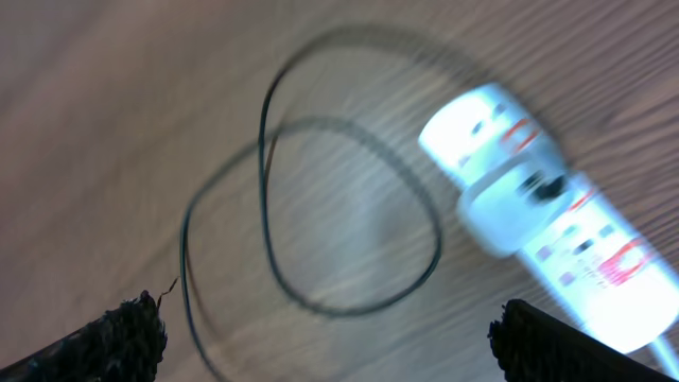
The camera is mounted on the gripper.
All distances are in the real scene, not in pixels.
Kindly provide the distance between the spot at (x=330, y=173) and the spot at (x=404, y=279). It comes to 4.3 inches.
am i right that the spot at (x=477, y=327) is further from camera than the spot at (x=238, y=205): no
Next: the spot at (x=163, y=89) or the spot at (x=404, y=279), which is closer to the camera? The spot at (x=404, y=279) is the nearer one.
